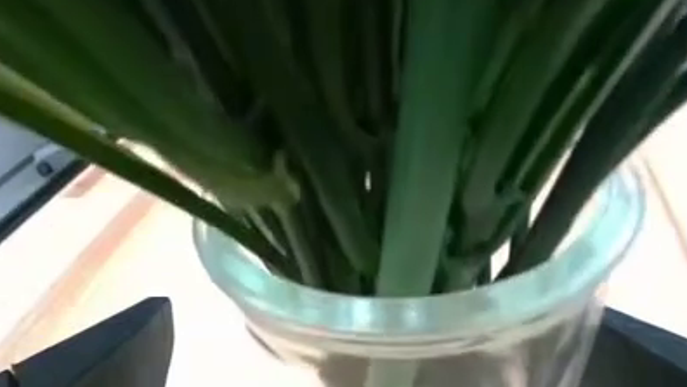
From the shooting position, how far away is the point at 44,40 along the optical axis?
0.05 meters

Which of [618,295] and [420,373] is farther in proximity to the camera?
[618,295]

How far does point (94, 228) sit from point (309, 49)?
1.035 ft

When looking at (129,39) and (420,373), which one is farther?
(420,373)

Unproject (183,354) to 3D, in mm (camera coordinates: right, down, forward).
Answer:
(-68, 69, 234)

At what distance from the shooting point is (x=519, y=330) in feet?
0.23

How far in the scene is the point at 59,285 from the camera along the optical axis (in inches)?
11.34

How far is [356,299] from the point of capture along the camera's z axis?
0.07 m

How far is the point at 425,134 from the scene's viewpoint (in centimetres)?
5.6

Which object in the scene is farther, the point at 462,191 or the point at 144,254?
the point at 144,254

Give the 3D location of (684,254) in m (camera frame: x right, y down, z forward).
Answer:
(0.151, 0.027, 0.253)

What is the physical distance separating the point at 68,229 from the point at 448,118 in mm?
332

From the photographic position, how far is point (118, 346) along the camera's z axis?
0.260ft

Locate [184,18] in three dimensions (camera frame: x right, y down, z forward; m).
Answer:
(-0.015, -0.016, 0.053)

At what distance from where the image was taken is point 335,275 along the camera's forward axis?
0.241 feet

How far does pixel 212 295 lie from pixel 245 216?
208 mm

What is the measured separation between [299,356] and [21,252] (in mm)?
305

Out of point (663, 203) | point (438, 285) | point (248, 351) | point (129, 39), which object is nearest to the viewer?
point (129, 39)

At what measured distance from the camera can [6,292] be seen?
0.29 meters

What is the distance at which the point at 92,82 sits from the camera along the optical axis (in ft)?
0.16

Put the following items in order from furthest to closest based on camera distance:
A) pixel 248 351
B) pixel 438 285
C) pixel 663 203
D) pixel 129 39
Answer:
pixel 663 203 > pixel 248 351 > pixel 438 285 > pixel 129 39

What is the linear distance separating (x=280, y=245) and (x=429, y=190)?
23 mm

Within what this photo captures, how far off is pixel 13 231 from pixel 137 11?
34.8cm
